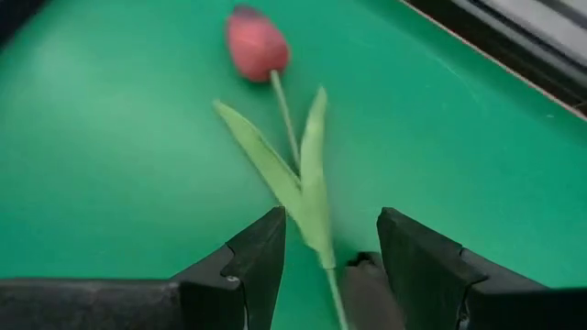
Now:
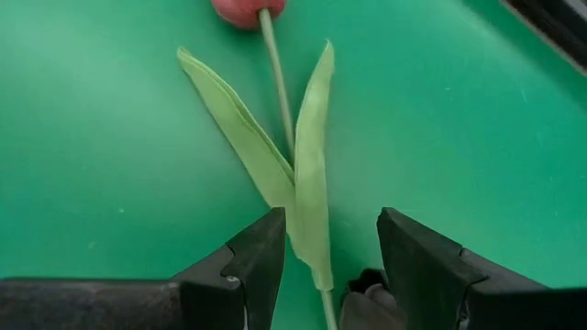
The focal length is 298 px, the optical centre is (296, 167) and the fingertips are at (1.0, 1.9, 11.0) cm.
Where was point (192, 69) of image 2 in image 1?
[224, 114]
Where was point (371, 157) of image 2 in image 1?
[365, 168]
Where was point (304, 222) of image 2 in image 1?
[310, 218]
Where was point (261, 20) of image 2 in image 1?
[271, 76]
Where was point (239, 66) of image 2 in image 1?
[257, 108]
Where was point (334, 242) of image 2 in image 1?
[335, 232]
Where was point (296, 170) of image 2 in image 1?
[302, 180]
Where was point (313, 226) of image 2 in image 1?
[317, 220]
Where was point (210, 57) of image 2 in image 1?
[236, 104]
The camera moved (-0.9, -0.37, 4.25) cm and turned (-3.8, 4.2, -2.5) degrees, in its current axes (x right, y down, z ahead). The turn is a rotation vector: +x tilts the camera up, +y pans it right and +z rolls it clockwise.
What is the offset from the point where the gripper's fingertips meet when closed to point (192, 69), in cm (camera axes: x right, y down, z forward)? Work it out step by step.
Match in image 1: (224, 114)
Lens distortion: small, but the parallax is too slight for a reliable depth
Estimated depth ≈ 12.7 cm
Right of the camera = (x - centre x) · depth / focal length = (192 - 296) · 12.7 / 298 = -4.4 cm
Down from the camera = (y - centre y) · depth / focal length = (69 - 167) · 12.7 / 298 = -4.2 cm
Offset = (right, down, depth) - fingertips = (-4.4, -4.2, 12.7) - (1.0, 1.9, 11.0) = (-5.4, -6.1, 1.7) cm
Between the fingers? no
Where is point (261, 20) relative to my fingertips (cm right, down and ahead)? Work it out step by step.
Match in image 1: (271, 76)
Lens distortion: small
Without the rotation = (271, 76) rotated by (3.8, -4.2, 2.5) degrees = (253, 51)
Disparity in y = 51 - 20 = 31 px
Pixels from centre = 51 - 167 = -116 px
Depth = (focal length · move down - pixels from centre · move ahead) / disparity = (298 · (-0.37) - (-116) · 4.25) / 31 = (-110.26 - (-493)) / 31 = 382.74 / 31 = 12.3 cm
Right of the camera = (x - centre x) · depth / focal length = (261 - 296) · 12.3 / 298 = -1.4 cm
Down from the camera = (y - centre y) · depth / focal length = (20 - 167) · 12.3 / 298 = -6.1 cm
Offset = (right, down, depth) - fingertips = (-1.4, -6.1, 12.3) - (1.0, 1.9, 11.0) = (-2.4, -8.0, 1.3) cm
Between the fingers? no
